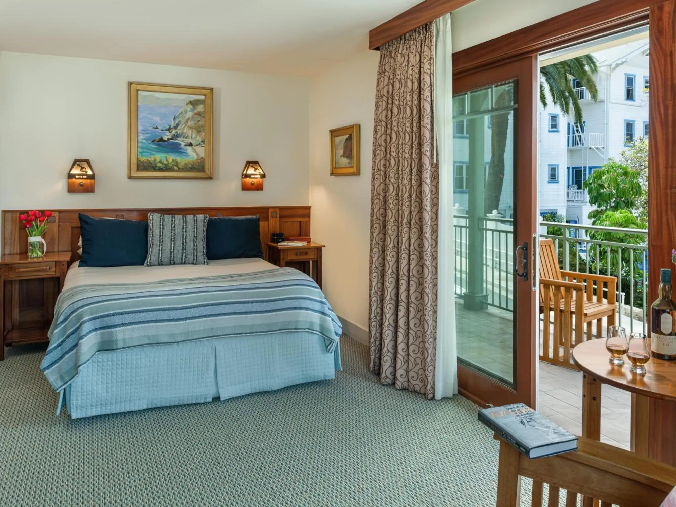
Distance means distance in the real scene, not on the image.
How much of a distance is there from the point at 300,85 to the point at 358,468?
4111mm

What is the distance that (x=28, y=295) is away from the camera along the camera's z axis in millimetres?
4627

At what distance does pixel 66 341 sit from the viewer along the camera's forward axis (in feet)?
10.2

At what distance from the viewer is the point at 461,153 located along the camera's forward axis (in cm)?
347

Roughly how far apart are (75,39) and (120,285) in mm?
2084

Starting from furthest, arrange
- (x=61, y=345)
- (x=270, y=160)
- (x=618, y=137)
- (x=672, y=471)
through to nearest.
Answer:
(x=618, y=137) > (x=270, y=160) > (x=61, y=345) > (x=672, y=471)

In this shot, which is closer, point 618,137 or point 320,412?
point 320,412

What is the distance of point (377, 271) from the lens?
3.92m

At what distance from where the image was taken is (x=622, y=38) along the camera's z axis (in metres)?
2.91

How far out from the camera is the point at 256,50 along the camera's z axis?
4.54m

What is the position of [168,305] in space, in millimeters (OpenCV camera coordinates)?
(-1057, 325, 3323)

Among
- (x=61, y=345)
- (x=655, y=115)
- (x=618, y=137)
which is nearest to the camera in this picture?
(x=655, y=115)

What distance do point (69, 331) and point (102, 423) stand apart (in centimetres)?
57

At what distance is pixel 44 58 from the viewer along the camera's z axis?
4.64 m

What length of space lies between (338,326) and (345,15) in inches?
83.8

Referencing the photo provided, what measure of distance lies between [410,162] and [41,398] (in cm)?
285

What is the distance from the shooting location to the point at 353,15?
3.63m

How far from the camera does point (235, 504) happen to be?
2.28 m

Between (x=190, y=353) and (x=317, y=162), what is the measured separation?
9.01 ft

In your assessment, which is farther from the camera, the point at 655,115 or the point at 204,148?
the point at 204,148

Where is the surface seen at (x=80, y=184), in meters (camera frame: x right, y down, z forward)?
(-2.29, -0.61, 4.76)

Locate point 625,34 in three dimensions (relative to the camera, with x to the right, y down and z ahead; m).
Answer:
(1.46, -1.11, 2.73)

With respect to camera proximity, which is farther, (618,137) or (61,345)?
(618,137)
